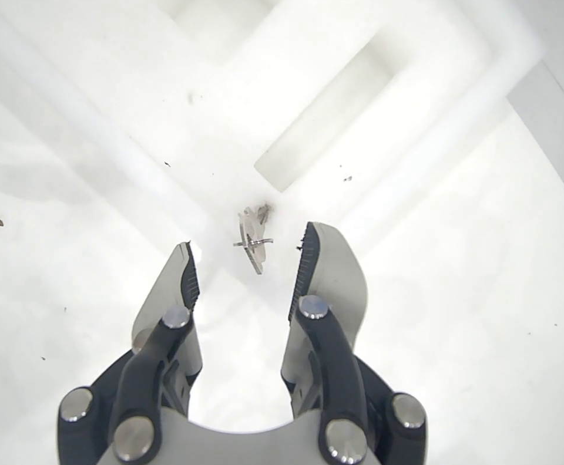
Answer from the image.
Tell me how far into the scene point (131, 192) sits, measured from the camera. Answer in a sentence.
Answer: It's roughly 17.7 centimetres from the lens.
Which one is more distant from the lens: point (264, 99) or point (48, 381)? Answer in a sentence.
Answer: My answer is point (48, 381).
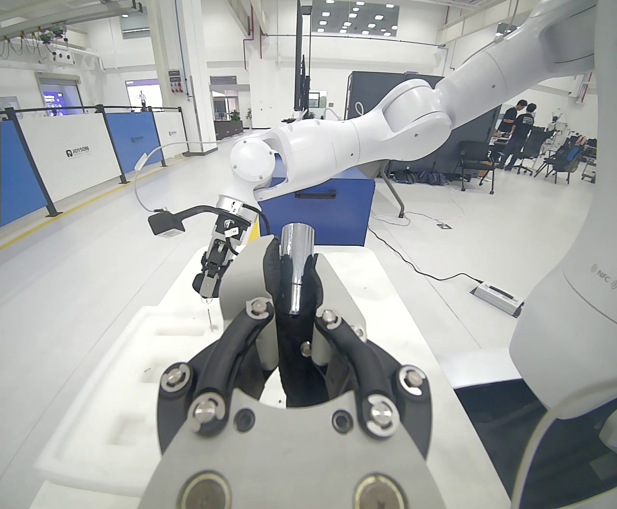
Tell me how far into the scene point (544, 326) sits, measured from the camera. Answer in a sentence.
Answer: It's roughly 32.1 centimetres from the lens.
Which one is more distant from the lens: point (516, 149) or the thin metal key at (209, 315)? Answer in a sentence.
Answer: My answer is point (516, 149).
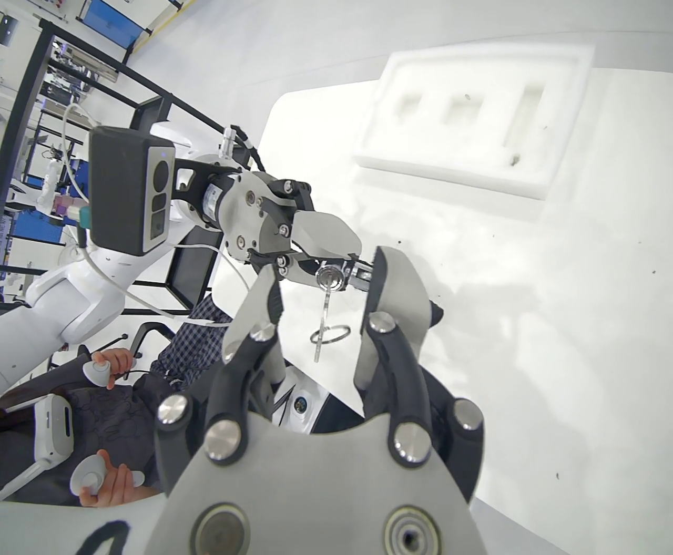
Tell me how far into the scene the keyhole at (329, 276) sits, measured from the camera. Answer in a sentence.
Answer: It's roughly 16.5 centimetres from the lens.
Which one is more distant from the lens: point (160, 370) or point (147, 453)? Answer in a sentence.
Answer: My answer is point (160, 370).
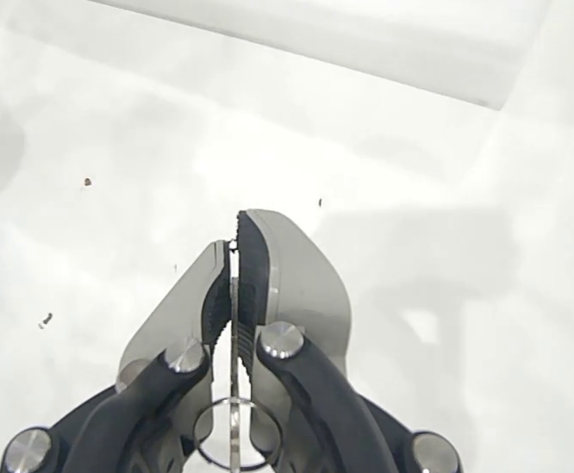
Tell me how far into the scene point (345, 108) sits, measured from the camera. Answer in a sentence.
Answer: It's roughly 18.5 centimetres from the lens.
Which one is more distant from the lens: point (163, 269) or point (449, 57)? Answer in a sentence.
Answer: My answer is point (163, 269).
